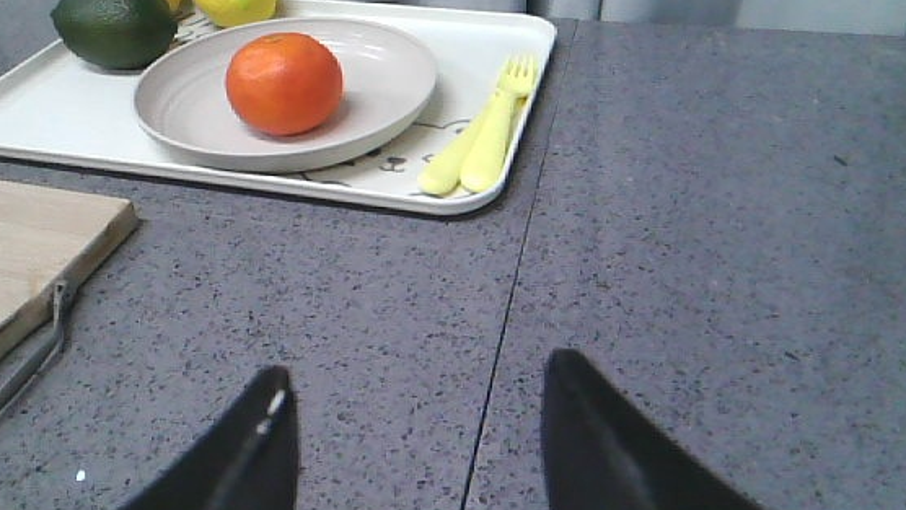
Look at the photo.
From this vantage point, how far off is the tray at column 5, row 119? 0.55 meters
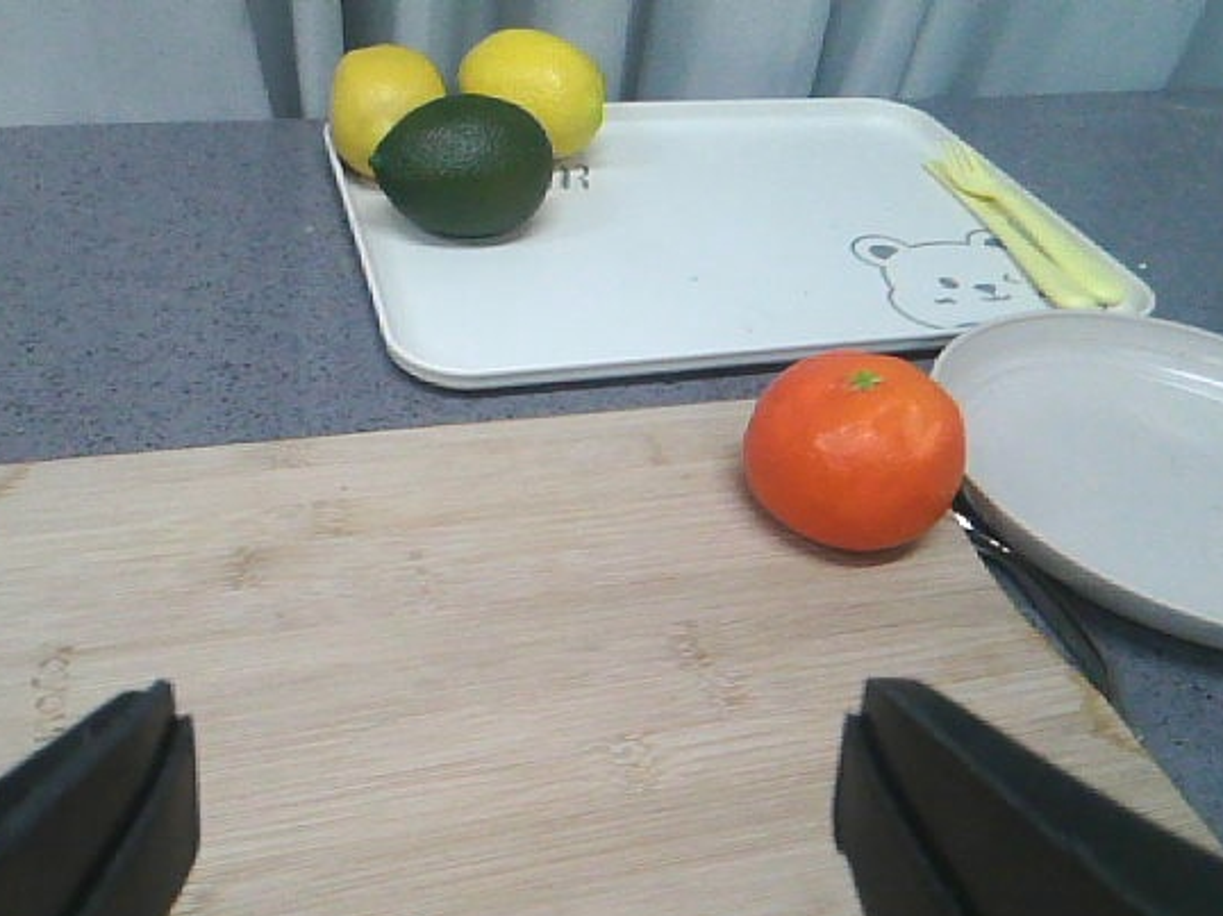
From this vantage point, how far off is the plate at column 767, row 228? 0.59 meters
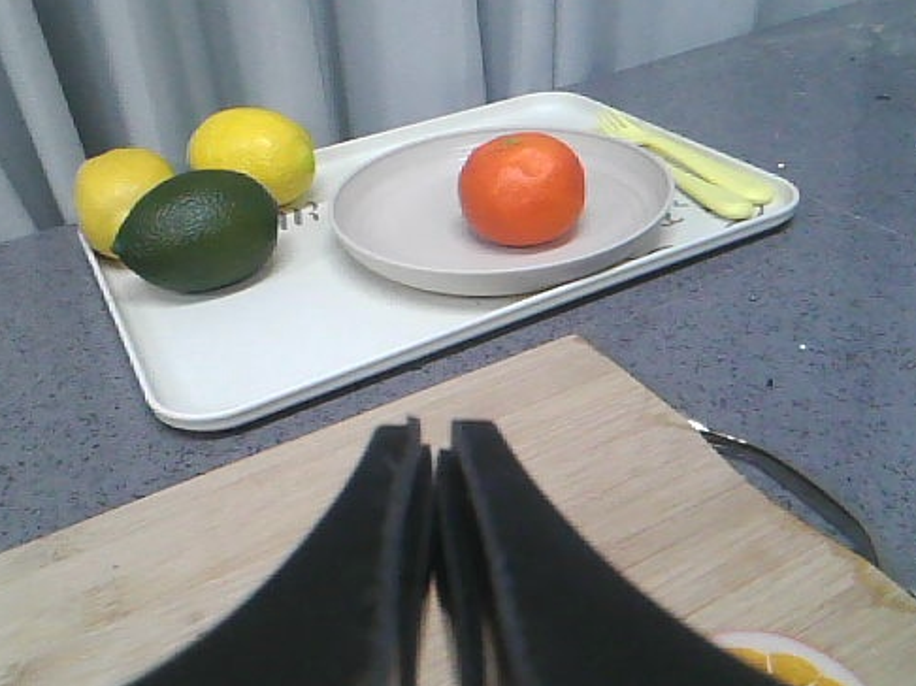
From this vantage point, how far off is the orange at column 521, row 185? 0.49 meters
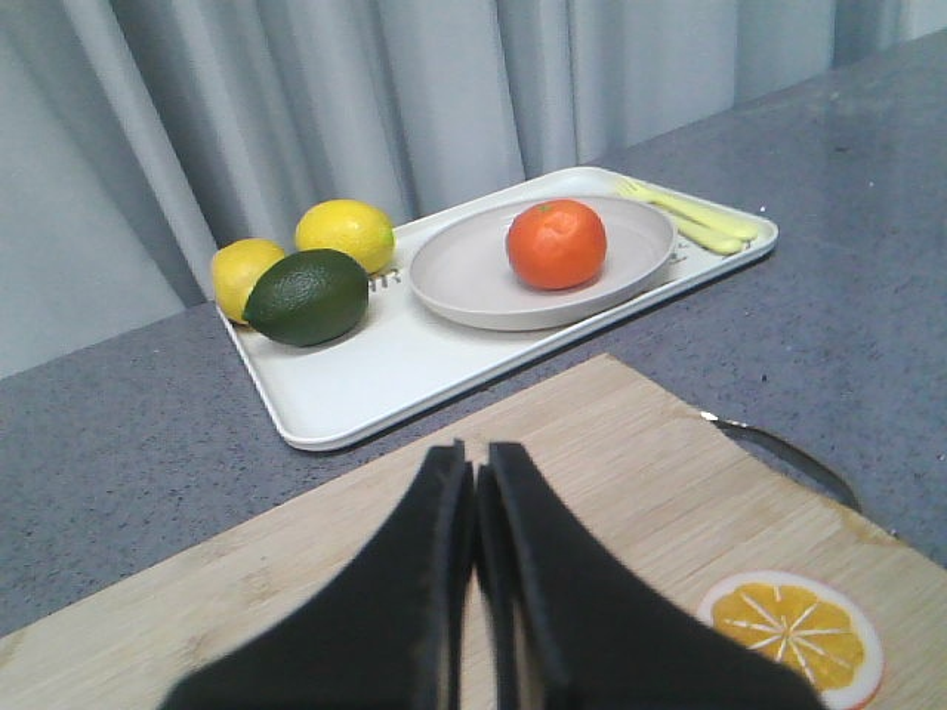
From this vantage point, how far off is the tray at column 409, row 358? 0.48 meters
